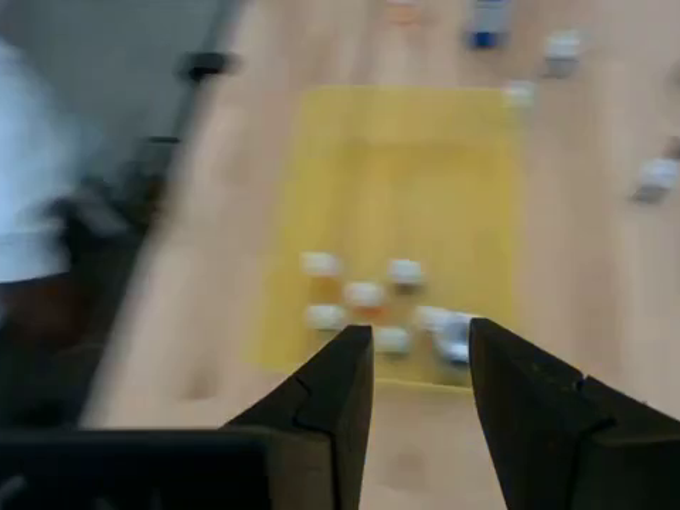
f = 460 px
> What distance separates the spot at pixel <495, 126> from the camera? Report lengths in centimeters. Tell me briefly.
The camera is 44.8 cm from the spot at pixel <495, 126>.
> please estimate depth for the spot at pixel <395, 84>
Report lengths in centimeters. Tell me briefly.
Close to 49.2 cm.
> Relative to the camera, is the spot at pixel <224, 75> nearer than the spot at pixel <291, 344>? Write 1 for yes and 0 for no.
0
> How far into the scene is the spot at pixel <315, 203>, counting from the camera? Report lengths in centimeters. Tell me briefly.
Close to 44.3 cm.
